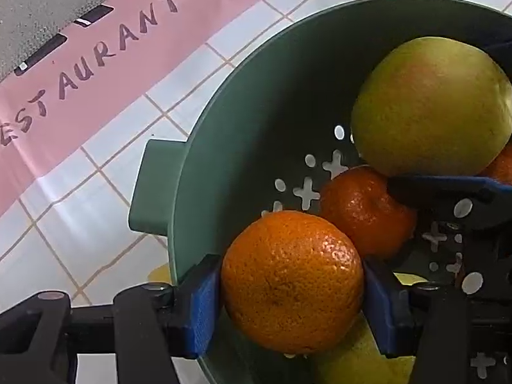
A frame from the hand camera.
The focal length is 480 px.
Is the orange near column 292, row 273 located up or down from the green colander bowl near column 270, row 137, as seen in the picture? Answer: Down
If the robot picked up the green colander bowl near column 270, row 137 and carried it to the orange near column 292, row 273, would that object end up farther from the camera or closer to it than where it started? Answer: Closer
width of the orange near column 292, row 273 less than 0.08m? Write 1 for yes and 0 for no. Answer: 1
